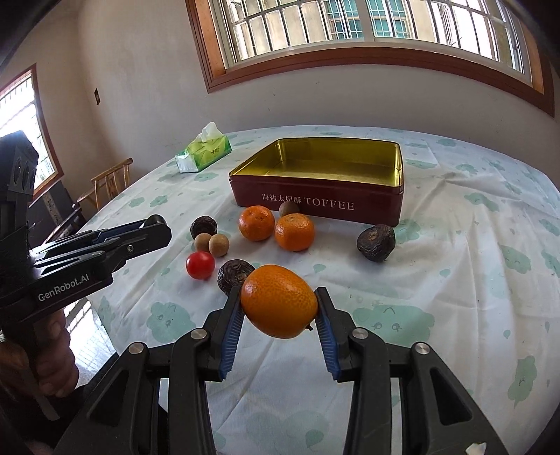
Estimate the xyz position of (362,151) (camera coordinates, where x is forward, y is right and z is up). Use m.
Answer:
(0.344, 0.150, 0.157)

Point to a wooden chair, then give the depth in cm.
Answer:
[110,182], 107.5 cm

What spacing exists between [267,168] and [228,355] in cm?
36.5

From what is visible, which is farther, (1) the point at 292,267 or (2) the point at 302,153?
(2) the point at 302,153

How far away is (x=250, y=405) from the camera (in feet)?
0.38

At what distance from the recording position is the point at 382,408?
3.9 cm

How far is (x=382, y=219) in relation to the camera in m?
0.23

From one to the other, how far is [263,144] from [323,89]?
1.167 feet

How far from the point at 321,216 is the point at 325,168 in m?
0.15

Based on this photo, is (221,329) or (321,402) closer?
(221,329)

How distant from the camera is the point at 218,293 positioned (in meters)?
0.20

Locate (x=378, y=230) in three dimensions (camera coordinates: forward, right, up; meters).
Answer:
(0.191, 0.095, 0.007)

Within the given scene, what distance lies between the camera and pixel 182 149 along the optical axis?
1.24 meters

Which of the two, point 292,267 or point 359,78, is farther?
point 359,78

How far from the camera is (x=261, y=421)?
0.11m

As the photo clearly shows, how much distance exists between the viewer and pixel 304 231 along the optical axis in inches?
8.34

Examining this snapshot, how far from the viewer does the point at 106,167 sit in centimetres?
206.6

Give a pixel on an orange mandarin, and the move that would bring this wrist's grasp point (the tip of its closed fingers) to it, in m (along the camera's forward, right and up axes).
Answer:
(278, 301), offset (-0.034, -0.001, 0.008)

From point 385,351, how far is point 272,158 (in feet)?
1.28
